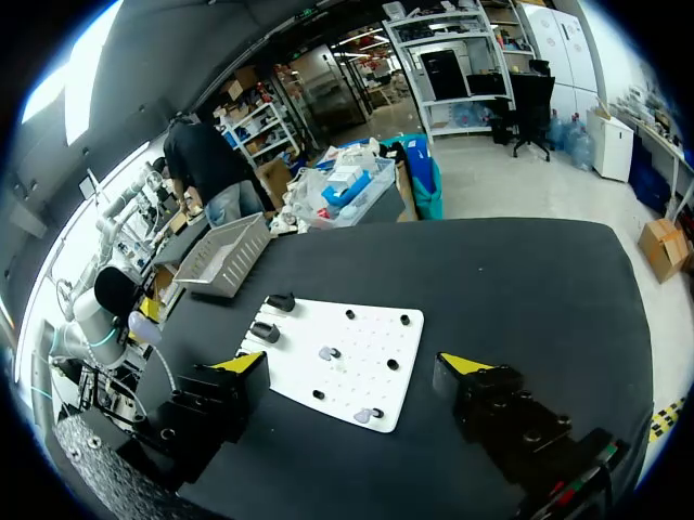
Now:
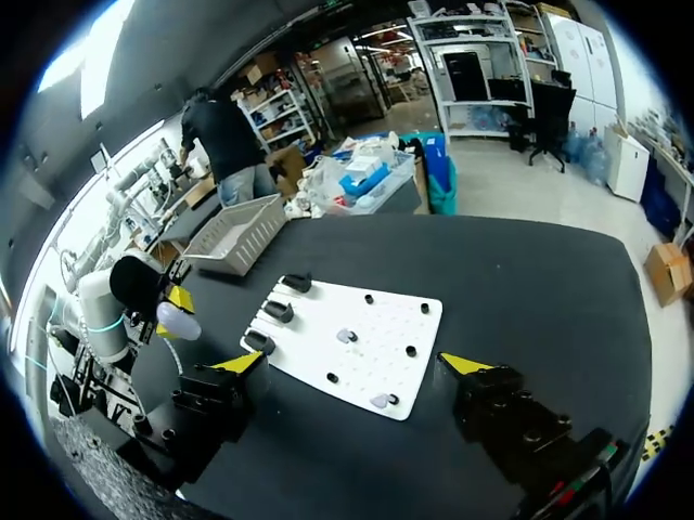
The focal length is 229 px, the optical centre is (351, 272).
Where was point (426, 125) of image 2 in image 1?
[409, 126]
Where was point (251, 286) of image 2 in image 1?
[240, 307]
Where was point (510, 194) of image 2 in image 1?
[497, 188]
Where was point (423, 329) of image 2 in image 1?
[404, 341]
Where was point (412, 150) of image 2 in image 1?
[394, 154]
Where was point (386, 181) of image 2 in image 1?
[368, 189]
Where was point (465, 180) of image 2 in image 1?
[450, 179]
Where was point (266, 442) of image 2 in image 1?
[262, 458]
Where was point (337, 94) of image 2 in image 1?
[319, 103]
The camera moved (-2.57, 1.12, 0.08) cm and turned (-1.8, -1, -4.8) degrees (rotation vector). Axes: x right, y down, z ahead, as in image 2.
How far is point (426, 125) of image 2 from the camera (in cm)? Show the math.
Match in image 1: (409, 126)
Lens distortion: too large to triangulate
Depth by eye ≈ 303.3 cm
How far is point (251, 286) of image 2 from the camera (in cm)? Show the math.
Match in image 1: (240, 307)
Lens distortion: too large to triangulate
Depth by eye ≈ 47.1 cm
